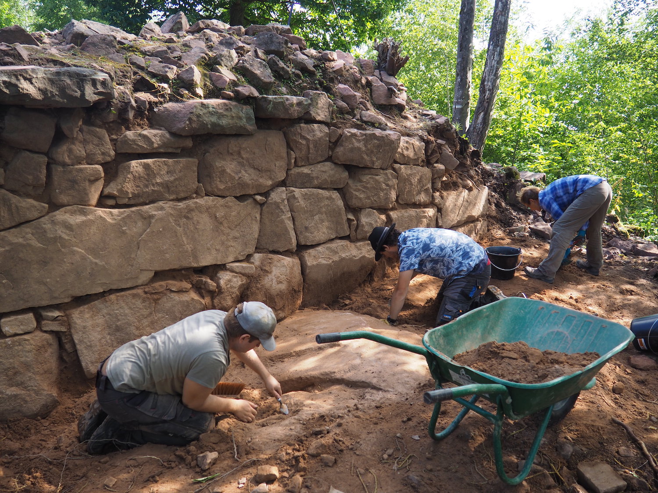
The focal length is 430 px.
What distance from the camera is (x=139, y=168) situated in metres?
3.31

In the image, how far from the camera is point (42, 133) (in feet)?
9.46

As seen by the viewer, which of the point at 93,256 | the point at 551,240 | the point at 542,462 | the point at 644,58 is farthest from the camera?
the point at 644,58

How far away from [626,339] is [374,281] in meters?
2.96

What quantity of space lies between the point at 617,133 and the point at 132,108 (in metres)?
12.4

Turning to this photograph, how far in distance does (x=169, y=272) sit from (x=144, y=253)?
0.30 meters

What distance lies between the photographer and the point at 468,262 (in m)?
4.20

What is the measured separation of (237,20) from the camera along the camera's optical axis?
1013 cm

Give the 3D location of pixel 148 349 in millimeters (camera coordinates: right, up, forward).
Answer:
(-1102, -633, 2621)

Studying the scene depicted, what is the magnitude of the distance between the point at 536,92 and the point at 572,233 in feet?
37.0

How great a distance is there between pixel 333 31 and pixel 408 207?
804 cm

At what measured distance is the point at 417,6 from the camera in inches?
763

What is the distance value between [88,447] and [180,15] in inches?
171

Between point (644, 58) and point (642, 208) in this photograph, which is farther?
point (644, 58)

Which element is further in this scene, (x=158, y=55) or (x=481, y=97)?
(x=481, y=97)

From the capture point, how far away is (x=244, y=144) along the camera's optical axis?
3.83m

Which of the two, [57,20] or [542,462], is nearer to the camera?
[542,462]

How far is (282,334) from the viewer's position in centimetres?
403

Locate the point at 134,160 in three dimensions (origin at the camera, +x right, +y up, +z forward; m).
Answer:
(-1.50, 0.66, 3.30)

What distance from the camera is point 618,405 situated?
299 cm

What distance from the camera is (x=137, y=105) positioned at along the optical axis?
133 inches

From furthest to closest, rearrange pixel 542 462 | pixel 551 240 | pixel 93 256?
pixel 551 240 → pixel 93 256 → pixel 542 462

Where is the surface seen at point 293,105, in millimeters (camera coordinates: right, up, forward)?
(-330, 1317, 4008)
